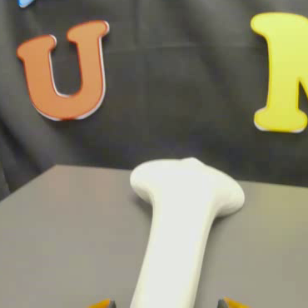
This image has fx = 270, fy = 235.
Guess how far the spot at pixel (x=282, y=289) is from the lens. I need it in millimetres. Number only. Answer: 140
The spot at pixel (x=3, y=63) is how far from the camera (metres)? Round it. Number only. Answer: 0.64
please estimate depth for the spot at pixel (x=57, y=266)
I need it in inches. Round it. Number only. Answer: 7
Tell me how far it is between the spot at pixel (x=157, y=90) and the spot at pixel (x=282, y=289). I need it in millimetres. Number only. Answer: 518
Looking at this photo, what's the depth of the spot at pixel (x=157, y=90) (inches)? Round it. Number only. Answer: 23
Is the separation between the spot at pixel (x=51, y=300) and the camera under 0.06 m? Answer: no
